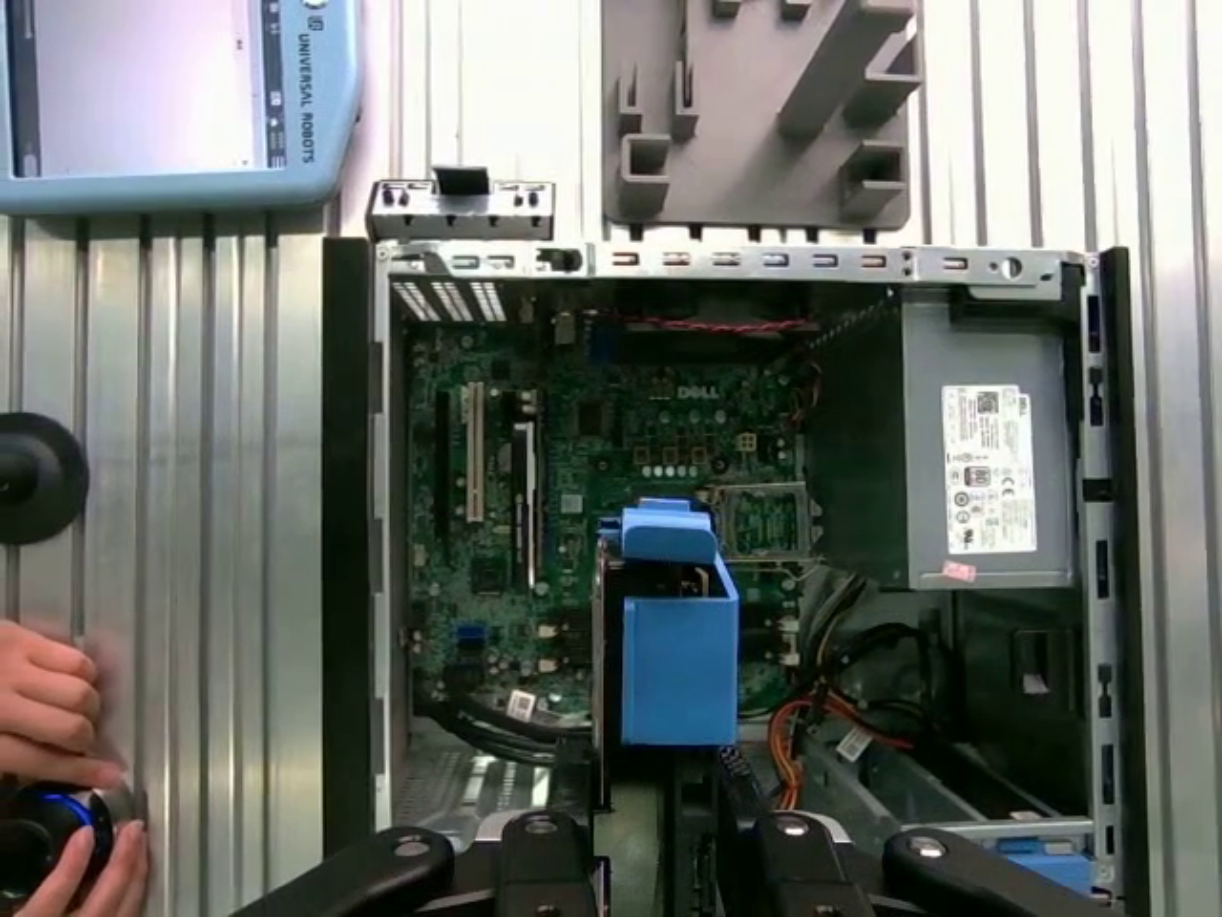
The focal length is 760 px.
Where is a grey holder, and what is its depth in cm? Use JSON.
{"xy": [757, 113], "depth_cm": 50.3}
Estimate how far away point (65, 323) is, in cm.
47.7
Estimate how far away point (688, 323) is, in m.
0.335
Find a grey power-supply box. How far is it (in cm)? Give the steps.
Position in the image: (944, 444)
Endpoints: (934, 300), (945, 587)
Apparent size = √((945 − 934)² + (587 − 300)²) = 287 px
Physical size ≈ 13.2 cm
Distance = focal length × physical size / apparent size = 760 × 13.2 / 287 = 35.0 cm
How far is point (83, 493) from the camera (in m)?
0.473
